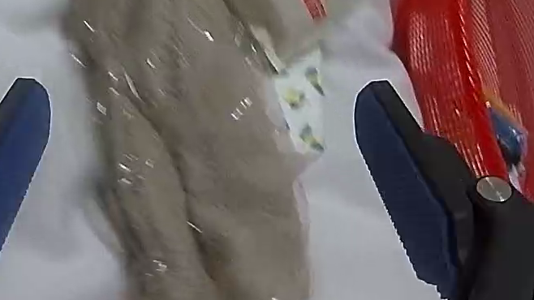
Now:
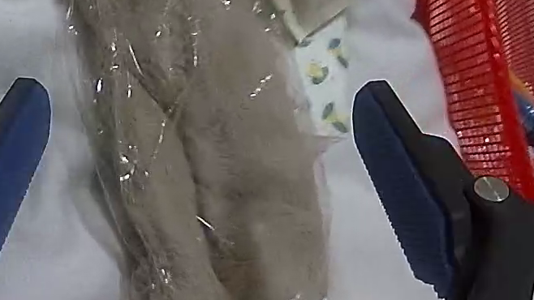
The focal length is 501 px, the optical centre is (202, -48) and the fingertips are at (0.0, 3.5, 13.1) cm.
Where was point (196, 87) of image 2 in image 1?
[185, 110]
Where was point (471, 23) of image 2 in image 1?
[448, 50]
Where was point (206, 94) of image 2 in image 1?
[194, 116]
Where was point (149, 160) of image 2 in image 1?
[145, 167]
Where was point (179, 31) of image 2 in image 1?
[169, 61]
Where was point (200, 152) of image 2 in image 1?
[189, 166]
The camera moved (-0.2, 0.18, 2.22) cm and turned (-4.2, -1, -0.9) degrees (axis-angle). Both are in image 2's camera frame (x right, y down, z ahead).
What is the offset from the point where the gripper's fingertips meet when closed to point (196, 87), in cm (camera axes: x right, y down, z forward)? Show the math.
In image 1: (185, 110)
Lens distortion: too large to triangulate
Estimated depth ≈ 13.1 cm
Right of the camera = (x - centre x) · depth / focal length = (196 - 202) · 13.1 / 501 = -0.2 cm
Down from the camera = (y - centre y) · depth / focal length = (87 - (-48)) · 13.1 / 501 = 3.5 cm
Offset = (right, down, depth) - fingertips = (-0.2, 3.5, 13.1) - (0.0, 3.5, 13.1) = (-0.2, 0.0, 0.0) cm
Between the fingers? yes
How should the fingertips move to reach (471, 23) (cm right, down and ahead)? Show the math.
In image 1: (448, 50)
Lens distortion: too large to triangulate
Estimated depth ≈ 27.9 cm
Right of the camera ≈ 16.8 cm
Down from the camera ≈ 4.5 cm
Offset = (right, down, depth) - fingertips = (16.8, 4.5, 27.9) - (0.0, 3.5, 13.1) = (16.8, 1.0, 14.8) cm
Between the fingers? no
